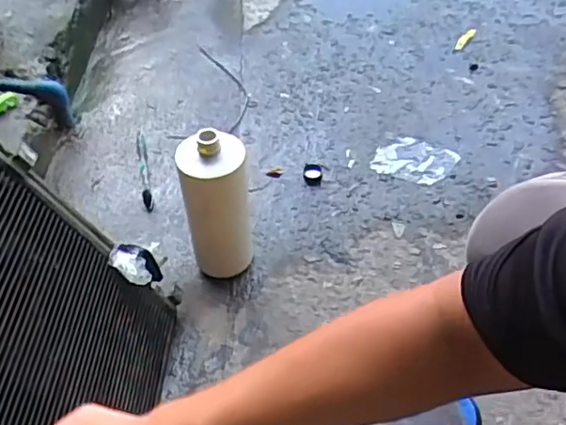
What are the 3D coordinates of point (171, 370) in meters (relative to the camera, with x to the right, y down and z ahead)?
(-0.134, 0.191, 0.718)

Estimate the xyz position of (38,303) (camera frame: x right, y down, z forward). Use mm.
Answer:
(-232, 86, 565)

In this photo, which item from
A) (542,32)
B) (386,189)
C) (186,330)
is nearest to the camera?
(186,330)

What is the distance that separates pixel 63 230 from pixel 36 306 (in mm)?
91

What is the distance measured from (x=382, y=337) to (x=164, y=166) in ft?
2.178

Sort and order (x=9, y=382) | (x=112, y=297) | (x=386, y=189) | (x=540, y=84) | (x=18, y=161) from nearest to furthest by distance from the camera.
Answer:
(x=9, y=382) → (x=18, y=161) → (x=112, y=297) → (x=386, y=189) → (x=540, y=84)

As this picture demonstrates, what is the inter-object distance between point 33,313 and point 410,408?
36.8 cm

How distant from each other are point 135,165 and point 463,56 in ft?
2.048

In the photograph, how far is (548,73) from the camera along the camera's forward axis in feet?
3.433

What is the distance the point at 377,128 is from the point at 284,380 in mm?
691

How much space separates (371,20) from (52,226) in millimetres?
822

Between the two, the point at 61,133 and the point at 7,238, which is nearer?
the point at 7,238

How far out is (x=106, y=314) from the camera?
648 millimetres

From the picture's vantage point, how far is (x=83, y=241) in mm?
638

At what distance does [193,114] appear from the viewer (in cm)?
104.3

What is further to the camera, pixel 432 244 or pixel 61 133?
pixel 61 133

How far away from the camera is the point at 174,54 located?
1173 mm

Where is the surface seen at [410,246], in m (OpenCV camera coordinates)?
(0.176, 0.048, 0.826)

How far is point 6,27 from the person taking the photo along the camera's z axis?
3.487ft

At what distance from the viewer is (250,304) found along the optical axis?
0.773m

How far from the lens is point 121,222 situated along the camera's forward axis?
34.66 inches

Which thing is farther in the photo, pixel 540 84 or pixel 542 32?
pixel 542 32

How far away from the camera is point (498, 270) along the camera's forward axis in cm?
30.5
